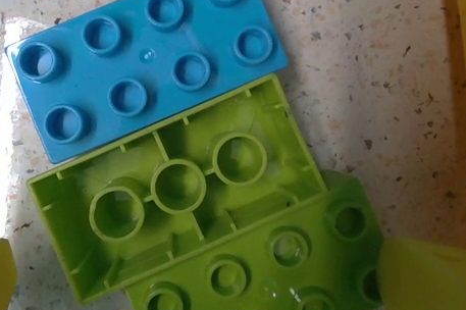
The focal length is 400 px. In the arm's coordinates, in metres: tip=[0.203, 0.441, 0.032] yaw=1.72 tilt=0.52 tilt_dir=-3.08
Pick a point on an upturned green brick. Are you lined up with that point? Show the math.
Upturned green brick: at (178, 187)
Going straight down, the gripper lands at: (194, 255)
Error right in the image ≈ -0.004 m
Error up in the image ≈ 0.016 m
Image right, in the arm's axes = (cos(yaw), sin(yaw)) = (cos(1.72), sin(1.72)) = (-0.149, 0.989)
Image up, in the arm's axes = (-sin(yaw), cos(yaw)) = (-0.989, -0.149)
Move = error right × image right + error up × image up = -0.004 × (-0.149, 0.989) + 0.016 × (-0.989, -0.149) = (-0.015, -0.006) m
Target = tip + move = (0.203, 0.441) + (-0.015, -0.006) = (0.188, 0.435) m
Length of the move = √((-0.015)² + (-0.006)²) = 0.016 m
Lined up (within 0.02 m)? 0.016 < 0.02, so yes
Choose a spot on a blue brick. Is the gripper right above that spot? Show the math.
Blue brick: at (148, 55)
Going straight down, the gripper lands at: (194, 255)
Error right in the image ≈ -0.011 m
Error up in the image ≈ 0.048 m
Image right, in the arm's axes = (cos(yaw), sin(yaw)) = (cos(1.72), sin(1.72)) = (-0.149, 0.989)
Image up, in the arm's axes = (-sin(yaw), cos(yaw)) = (-0.989, -0.149)
Move = error right × image right + error up × image up = -0.011 × (-0.149, 0.989) + 0.048 × (-0.989, -0.149) = (-0.046, -0.018) m
Target = tip + move = (0.203, 0.441) + (-0.046, -0.018) = (0.157, 0.423) m
Length of the move = √((-0.046)² + (-0.018)²) = 0.049 m
Lined up (within 0.02 m)? 0.049 ≥ 0.02, so no
